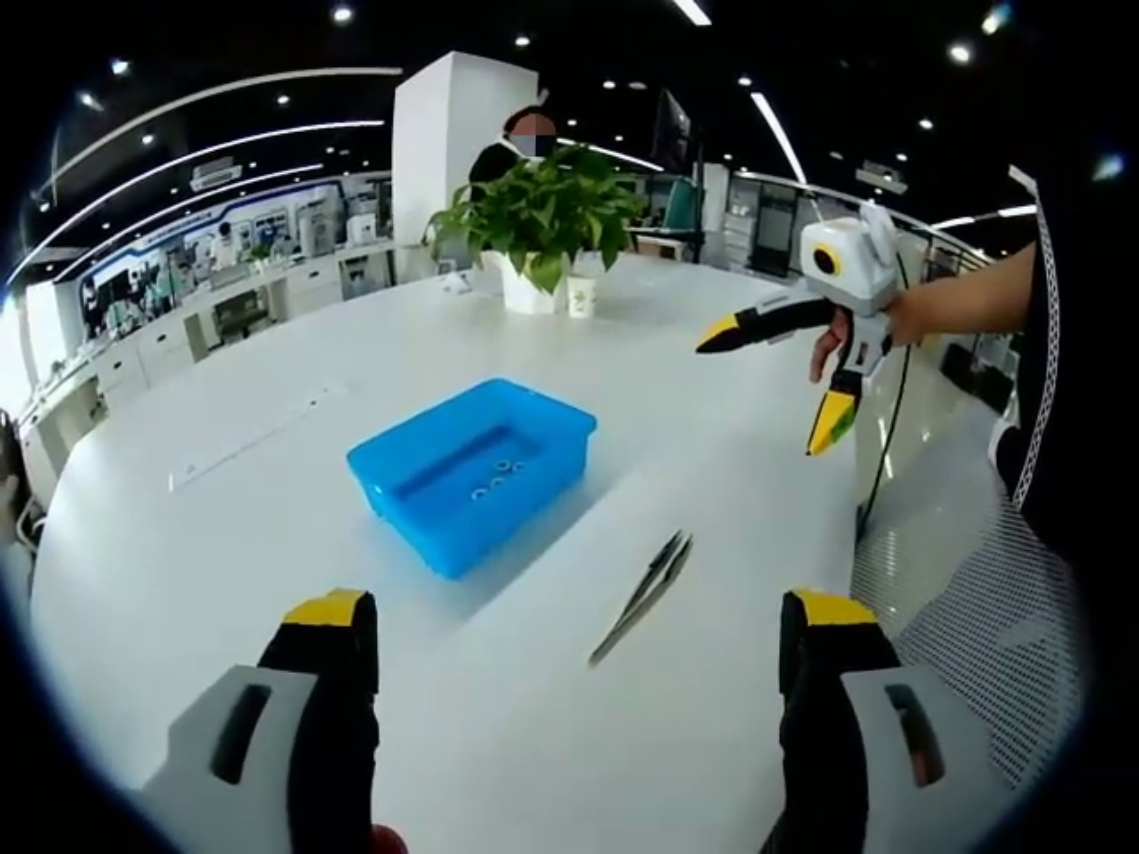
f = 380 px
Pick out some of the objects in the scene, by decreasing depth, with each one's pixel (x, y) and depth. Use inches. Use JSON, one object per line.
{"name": "white paper cup", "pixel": [581, 290], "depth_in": 26.4}
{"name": "green potted plant", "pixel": [533, 223], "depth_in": 22.6}
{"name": "blue plastic bin", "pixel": [461, 475], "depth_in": 12.1}
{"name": "metal tweezers", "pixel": [666, 566], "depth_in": 9.5}

